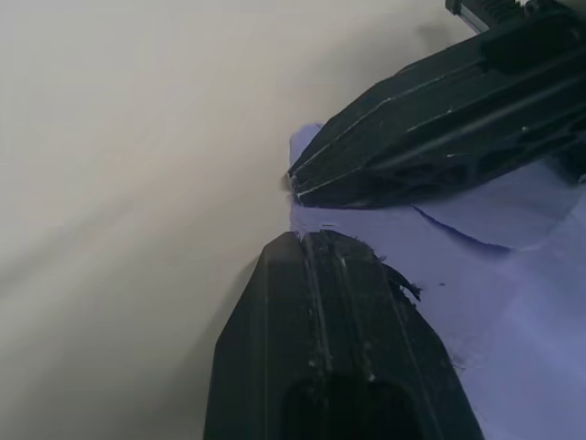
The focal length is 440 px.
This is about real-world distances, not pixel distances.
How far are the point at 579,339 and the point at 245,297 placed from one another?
75mm

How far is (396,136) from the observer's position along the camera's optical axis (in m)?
0.094

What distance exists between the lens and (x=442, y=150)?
9.3 centimetres

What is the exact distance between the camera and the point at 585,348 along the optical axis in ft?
0.311

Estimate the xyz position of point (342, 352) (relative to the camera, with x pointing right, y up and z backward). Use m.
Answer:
(0.007, -0.018, -0.059)

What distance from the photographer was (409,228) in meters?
0.110

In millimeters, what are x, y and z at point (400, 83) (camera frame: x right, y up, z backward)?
(25, 31, -100)

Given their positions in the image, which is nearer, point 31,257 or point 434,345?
point 434,345

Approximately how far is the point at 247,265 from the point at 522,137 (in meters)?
0.067

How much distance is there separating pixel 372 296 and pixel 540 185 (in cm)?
8.3

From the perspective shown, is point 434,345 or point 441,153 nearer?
point 434,345

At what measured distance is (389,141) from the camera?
0.094 metres

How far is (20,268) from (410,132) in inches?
3.62

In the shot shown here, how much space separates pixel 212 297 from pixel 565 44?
9.8cm

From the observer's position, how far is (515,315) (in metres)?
0.097

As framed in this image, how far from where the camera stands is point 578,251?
108mm

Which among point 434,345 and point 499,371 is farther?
point 499,371

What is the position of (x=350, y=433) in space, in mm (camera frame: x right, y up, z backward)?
(7, -27, -56)

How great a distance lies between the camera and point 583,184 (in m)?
0.126

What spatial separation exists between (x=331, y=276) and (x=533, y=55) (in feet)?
0.236

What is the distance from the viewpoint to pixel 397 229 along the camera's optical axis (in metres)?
0.109
